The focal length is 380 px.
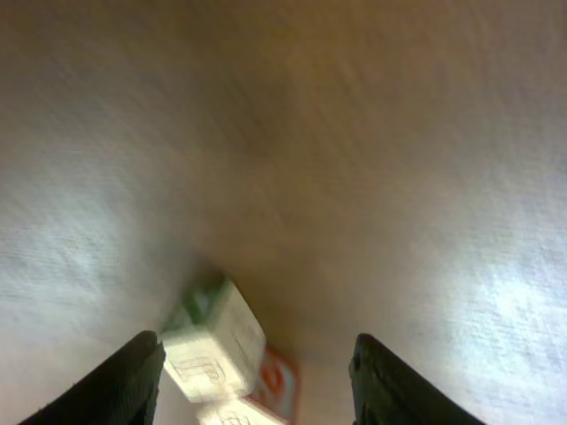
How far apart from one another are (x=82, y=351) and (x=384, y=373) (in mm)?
185

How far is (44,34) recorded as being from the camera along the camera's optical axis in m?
0.121

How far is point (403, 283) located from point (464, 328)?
0.101ft

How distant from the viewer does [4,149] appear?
145 mm

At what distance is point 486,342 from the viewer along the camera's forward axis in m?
0.152

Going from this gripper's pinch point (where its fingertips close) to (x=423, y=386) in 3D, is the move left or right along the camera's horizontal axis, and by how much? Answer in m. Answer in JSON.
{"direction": "right", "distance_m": 0.032}

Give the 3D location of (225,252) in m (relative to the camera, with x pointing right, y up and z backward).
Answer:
(-0.023, -0.016, -0.151)

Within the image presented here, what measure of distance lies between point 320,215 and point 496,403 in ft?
0.372

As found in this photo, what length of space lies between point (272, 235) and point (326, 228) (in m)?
0.020

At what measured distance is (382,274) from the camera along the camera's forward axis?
14.5 centimetres

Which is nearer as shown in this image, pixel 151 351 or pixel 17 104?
pixel 151 351

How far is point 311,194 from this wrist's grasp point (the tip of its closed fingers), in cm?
5.9

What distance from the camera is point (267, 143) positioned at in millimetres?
127

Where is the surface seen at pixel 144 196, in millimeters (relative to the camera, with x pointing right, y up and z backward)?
(-54, 6, -145)

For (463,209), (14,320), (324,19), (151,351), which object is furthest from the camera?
(14,320)

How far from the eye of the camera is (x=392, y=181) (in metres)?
0.127

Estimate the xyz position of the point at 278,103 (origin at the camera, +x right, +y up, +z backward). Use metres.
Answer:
(-0.002, 0.034, -0.120)

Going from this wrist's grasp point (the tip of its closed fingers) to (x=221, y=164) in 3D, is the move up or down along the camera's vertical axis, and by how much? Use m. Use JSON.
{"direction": "up", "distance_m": 0.051}

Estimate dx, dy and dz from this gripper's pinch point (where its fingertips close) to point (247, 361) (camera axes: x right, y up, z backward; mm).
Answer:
(-7, -25, -59)

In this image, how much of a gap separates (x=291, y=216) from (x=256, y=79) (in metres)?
0.049

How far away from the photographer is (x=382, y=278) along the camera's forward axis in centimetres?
14.5

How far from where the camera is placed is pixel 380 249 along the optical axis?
5.50 inches

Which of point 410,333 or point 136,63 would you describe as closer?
point 136,63

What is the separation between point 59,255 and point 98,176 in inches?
2.03

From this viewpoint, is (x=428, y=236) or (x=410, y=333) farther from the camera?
(x=410, y=333)

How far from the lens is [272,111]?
12.2 centimetres

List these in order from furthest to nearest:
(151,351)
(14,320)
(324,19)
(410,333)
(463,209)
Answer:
(14,320)
(410,333)
(463,209)
(324,19)
(151,351)
